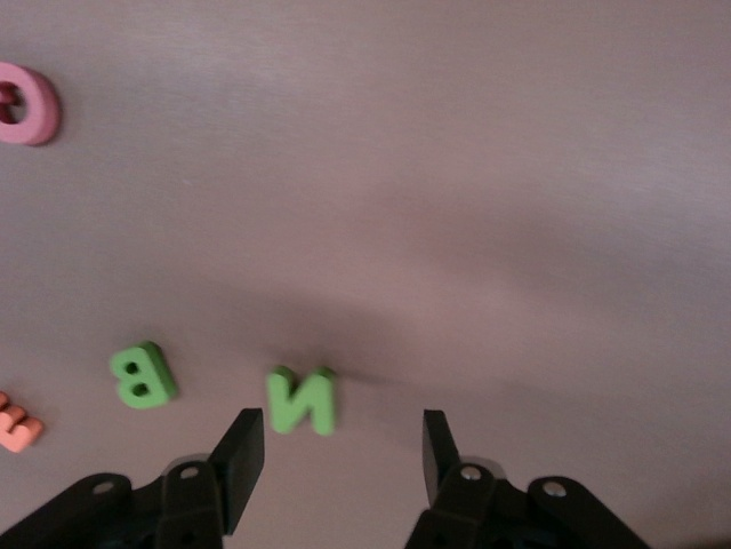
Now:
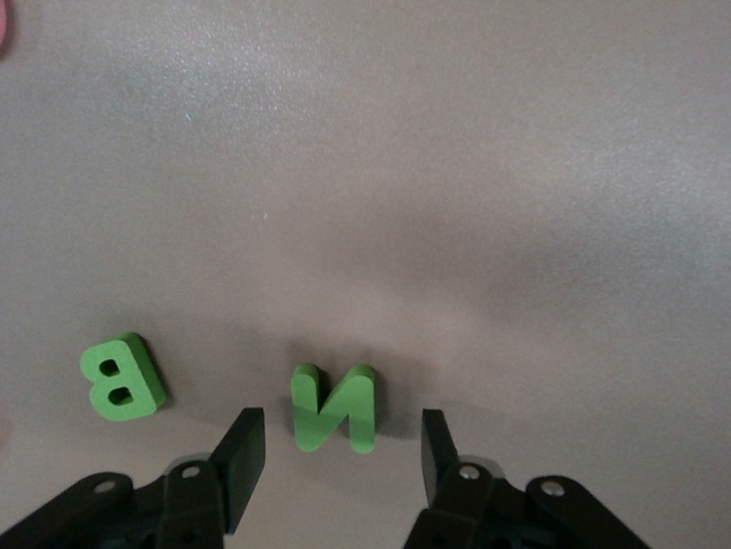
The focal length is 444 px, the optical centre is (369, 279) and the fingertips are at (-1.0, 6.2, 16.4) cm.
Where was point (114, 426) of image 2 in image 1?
[136, 412]
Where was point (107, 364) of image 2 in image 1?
[130, 365]
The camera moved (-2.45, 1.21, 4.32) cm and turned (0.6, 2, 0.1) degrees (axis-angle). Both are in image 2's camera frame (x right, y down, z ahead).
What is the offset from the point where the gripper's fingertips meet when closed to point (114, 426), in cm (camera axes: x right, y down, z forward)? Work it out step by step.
Same point in image 1: (136, 412)
Lens distortion: small
Without the rotation = (136, 412) rotated by (-0.6, -2, -0.1) degrees = (115, 420)
Shift in y = 420 - 426 = -6 px, too small to triangulate
Estimated depth ≈ 17.8 cm
Right of the camera = (x - centre x) * depth / focal length = (114 - 369) * 17.8 / 444 = -10.2 cm
Down from the camera = (y - centre y) * depth / focal length = (426 - 279) * 17.8 / 444 = 5.9 cm
Offset = (right, down, depth) - fingertips = (-10.2, 5.9, 17.8) - (-1.0, 6.2, 16.4) = (-9.2, -0.3, 1.4) cm
Between the fingers? no
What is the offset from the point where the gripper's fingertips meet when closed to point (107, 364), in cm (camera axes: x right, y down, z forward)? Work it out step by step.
Same point in image 1: (130, 365)
Lens distortion: small
Without the rotation = (130, 365) rotated by (-0.6, -2, -0.1) degrees = (109, 372)
Shift in y = 372 - 364 = 8 px, too small to triangulate
Estimated depth ≈ 16.5 cm
Right of the camera = (x - centre x) * depth / focal length = (107 - 369) * 16.5 / 444 = -9.7 cm
Down from the camera = (y - centre y) * depth / focal length = (364 - 279) * 16.5 / 444 = 3.2 cm
Offset = (right, down, depth) - fingertips = (-9.7, 3.2, 16.5) - (-1.0, 6.2, 16.4) = (-8.7, -3.0, 0.1) cm
Between the fingers? no
